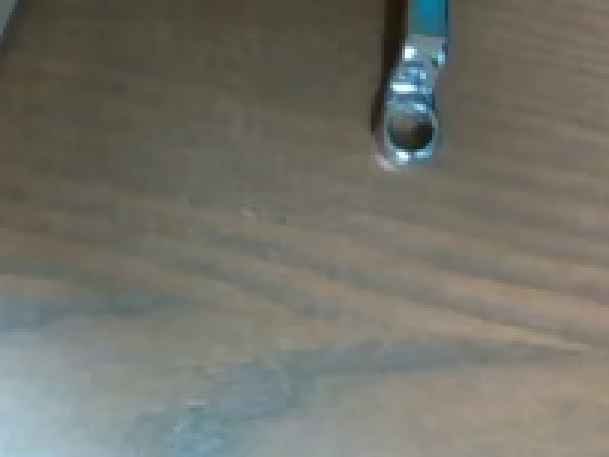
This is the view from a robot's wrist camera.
Where along the depth axis is the spot at <342, 376>, counting from the camera? Give it in centimetres. Number only.
Answer: 24.6
Checking: how far is the spot at <196, 135> from the spot at <232, 385>? Give it in centimetres. Number only.
Answer: 6.1
How much distance separates the camera from the spot at <229, 205>? Give it in centimetres. Number only.
Answer: 24.0
What's the length of the vector from the spot at <369, 406> to the spot at <105, 269>? Give it in centimetres. Number only.
Answer: 7.3
depth from camera for the spot at <369, 406>
Give it in centimetres. Number only.
Answer: 24.8
